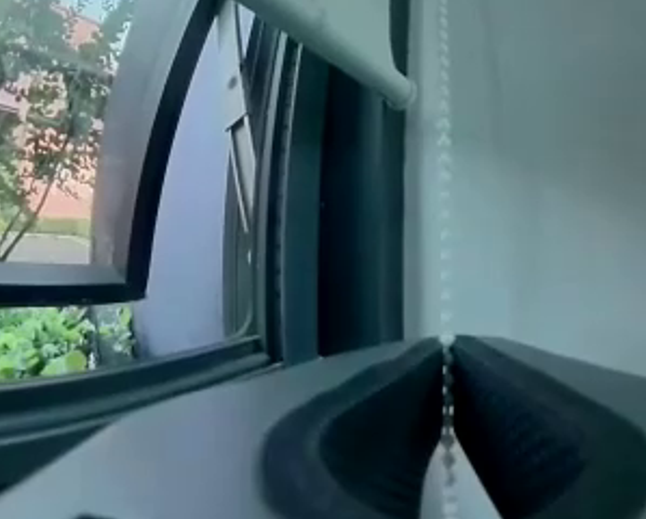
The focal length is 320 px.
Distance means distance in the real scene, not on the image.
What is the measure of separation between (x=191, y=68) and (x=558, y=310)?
1.300ft

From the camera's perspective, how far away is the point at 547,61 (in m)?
0.154

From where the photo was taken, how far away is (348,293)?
22.8cm

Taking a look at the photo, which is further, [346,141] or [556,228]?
[346,141]

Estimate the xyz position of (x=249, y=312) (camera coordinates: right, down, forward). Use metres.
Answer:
(-0.047, 0.034, 0.225)

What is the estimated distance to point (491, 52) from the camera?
179 millimetres

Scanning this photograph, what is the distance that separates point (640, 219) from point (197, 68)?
1.398ft

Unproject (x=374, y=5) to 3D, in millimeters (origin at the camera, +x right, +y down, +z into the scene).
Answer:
(23, -169, 177)

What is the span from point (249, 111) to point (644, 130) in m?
0.290

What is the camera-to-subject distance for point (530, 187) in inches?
6.85

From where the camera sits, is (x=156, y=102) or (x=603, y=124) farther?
(x=156, y=102)

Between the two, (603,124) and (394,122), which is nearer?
(603,124)

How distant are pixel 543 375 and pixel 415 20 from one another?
0.272 meters

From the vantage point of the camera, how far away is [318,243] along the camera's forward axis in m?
0.223

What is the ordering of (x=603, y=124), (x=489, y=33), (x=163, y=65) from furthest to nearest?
(x=163, y=65), (x=489, y=33), (x=603, y=124)

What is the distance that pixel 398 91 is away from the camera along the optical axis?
0.195 meters

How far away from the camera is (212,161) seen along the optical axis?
32.0cm

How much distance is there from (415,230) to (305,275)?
8.4cm

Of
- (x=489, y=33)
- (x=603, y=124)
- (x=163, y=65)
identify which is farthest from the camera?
(x=163, y=65)

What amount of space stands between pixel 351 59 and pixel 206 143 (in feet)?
0.680

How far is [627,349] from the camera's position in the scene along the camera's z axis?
0.471 feet

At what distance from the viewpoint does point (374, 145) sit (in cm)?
21.0

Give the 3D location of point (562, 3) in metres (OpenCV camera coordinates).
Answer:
(0.157, -0.178, 0.138)
